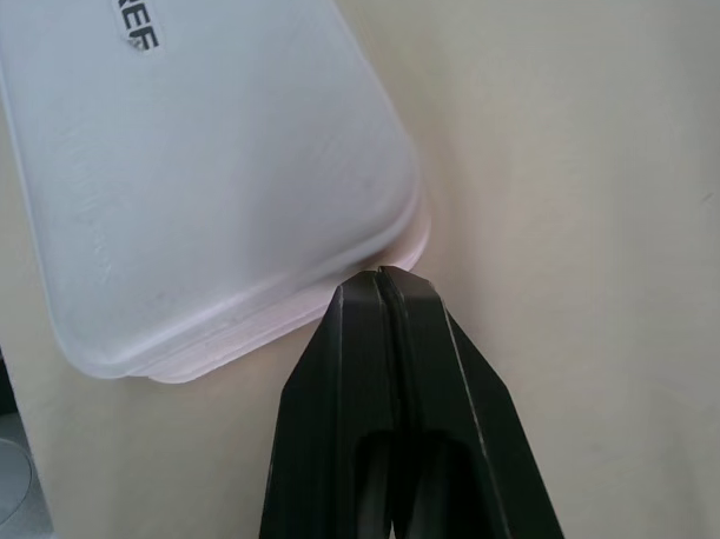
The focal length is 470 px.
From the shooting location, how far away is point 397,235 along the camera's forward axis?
0.096 meters

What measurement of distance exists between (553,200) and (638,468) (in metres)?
0.065

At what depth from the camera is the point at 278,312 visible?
98mm

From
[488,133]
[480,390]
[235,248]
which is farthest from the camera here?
[488,133]

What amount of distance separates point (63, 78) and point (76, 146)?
2.3cm

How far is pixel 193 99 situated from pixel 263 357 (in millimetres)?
62

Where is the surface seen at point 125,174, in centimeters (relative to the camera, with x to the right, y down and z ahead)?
(-5.0, -2.0, 9.7)

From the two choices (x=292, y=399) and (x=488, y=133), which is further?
(x=488, y=133)

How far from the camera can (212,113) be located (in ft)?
0.327

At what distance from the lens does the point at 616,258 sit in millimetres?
114

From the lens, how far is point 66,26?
112 millimetres

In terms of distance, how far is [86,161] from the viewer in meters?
0.099

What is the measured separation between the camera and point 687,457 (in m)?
0.100

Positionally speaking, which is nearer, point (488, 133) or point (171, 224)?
point (171, 224)

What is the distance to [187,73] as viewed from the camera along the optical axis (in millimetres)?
103

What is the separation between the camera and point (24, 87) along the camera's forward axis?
109mm

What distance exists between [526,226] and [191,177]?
8.2 centimetres

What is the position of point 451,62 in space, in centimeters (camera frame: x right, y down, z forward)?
(2.7, -6.1, 13.5)

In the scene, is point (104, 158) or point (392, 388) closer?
point (392, 388)

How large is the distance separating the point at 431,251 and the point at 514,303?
24 mm

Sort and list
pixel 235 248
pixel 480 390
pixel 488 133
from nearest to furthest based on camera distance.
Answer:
pixel 480 390 < pixel 235 248 < pixel 488 133

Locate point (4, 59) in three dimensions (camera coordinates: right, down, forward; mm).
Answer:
(-90, -53, 113)
